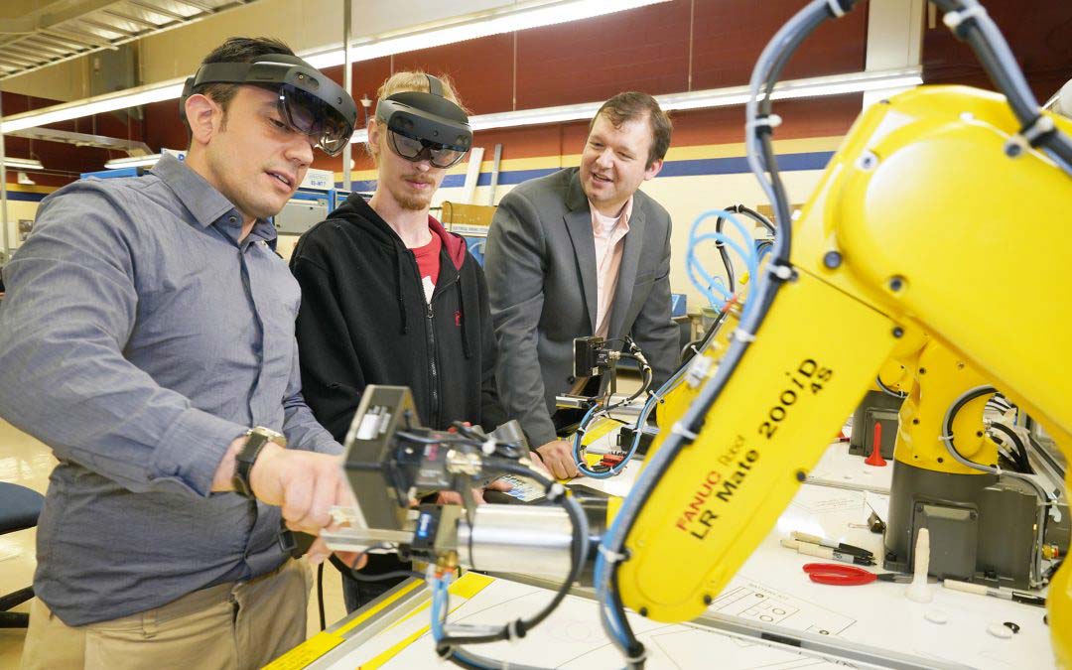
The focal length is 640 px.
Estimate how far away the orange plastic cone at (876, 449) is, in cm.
232.8
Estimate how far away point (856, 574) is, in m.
1.430
